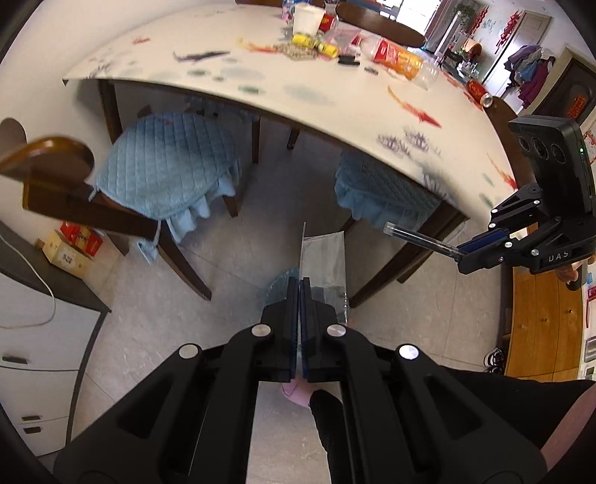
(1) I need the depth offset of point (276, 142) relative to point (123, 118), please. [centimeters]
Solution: Around 50.5 cm
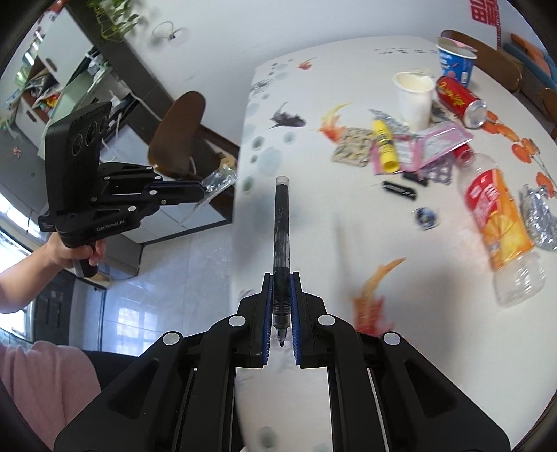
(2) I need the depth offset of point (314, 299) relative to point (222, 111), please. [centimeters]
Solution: Around -88.1 cm
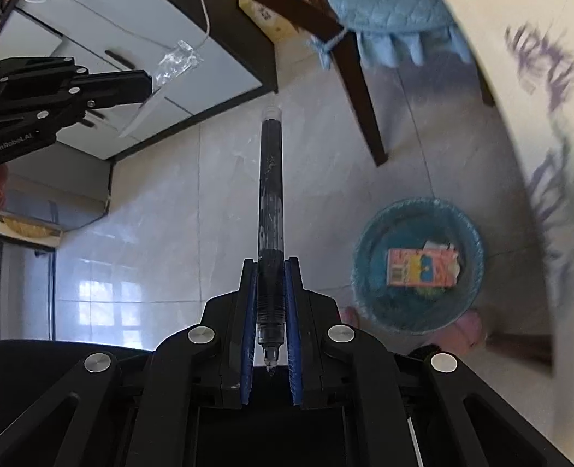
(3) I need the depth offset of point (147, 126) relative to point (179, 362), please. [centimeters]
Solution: Around 117.8 cm
